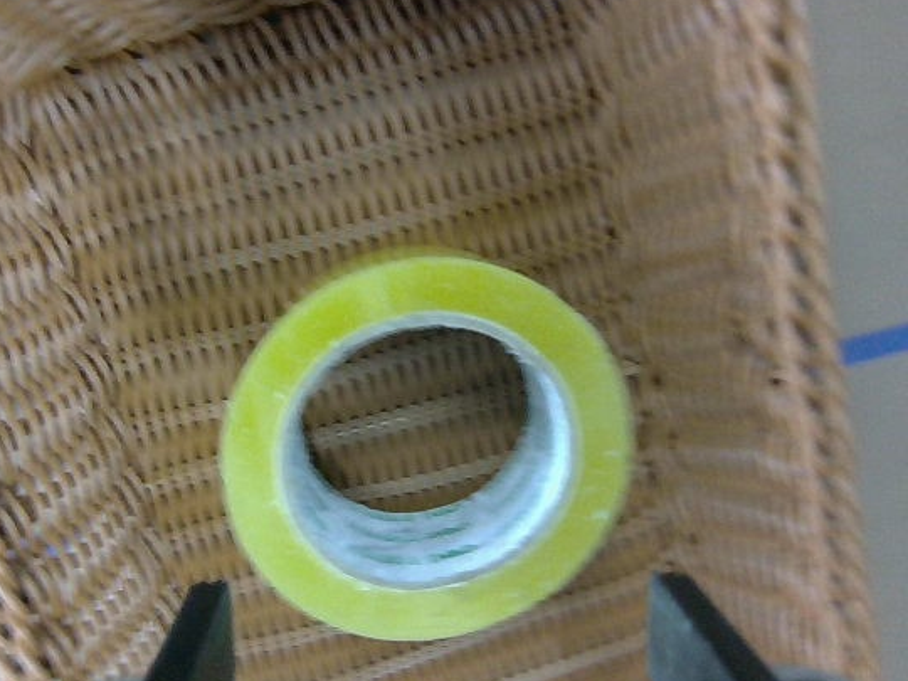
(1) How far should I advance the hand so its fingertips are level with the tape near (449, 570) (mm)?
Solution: 56 mm
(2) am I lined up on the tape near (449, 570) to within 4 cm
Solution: Yes
